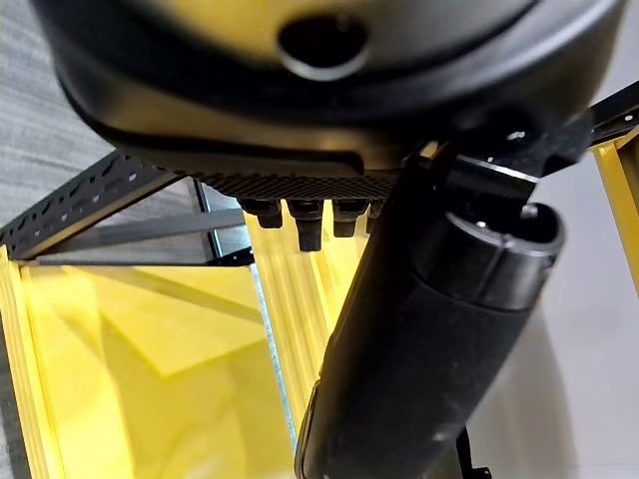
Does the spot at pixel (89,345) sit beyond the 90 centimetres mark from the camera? No
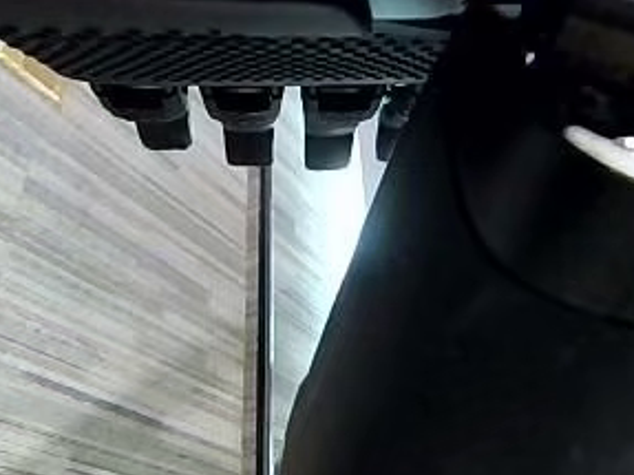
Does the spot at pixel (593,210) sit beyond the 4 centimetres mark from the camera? Yes
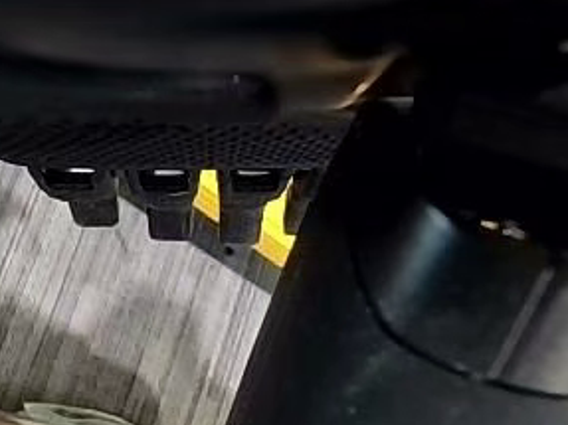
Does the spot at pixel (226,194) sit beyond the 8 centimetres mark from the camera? Yes
